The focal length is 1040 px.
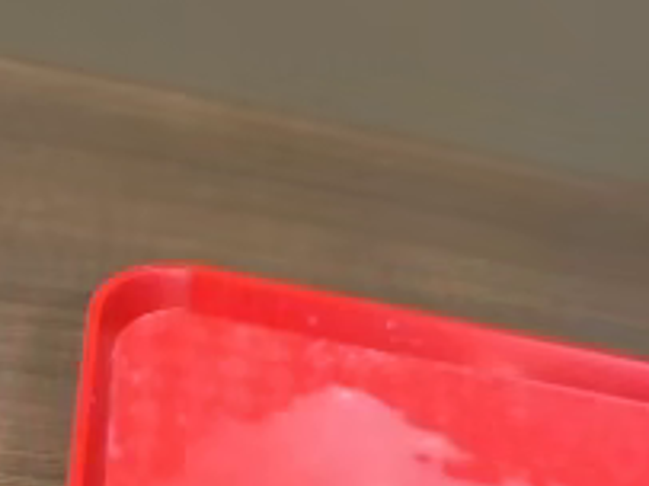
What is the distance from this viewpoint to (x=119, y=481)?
33.5 cm

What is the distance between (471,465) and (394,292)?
115mm

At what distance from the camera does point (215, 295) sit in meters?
0.427

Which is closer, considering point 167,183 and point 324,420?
point 324,420

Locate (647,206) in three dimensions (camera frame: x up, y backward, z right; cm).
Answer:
(2.4, -69.0, 20.2)

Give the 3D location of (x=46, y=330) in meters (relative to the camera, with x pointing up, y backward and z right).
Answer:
(-0.034, -0.388, -0.107)

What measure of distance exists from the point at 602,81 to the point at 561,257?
0.143 metres

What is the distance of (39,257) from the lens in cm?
42.7

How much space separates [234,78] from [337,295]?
0.218m

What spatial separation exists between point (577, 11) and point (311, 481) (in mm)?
380

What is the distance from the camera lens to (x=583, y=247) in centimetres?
60.7

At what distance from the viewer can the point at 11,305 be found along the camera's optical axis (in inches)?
15.53

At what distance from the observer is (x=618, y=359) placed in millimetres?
484

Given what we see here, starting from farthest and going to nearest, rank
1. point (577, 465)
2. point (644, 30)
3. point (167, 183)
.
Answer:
point (644, 30), point (167, 183), point (577, 465)

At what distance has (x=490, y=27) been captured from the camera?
632 millimetres

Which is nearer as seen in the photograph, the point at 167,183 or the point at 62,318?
the point at 62,318

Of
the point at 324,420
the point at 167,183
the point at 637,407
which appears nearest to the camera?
the point at 324,420

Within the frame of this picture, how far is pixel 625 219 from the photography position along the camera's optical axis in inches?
26.06

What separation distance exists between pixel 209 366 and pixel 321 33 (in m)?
0.274

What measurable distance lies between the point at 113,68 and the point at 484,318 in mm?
258

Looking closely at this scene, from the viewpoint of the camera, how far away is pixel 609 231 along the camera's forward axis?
63.6 cm

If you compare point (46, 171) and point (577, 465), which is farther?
point (46, 171)

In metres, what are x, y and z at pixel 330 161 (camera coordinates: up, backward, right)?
(0.047, -0.599, 0.002)
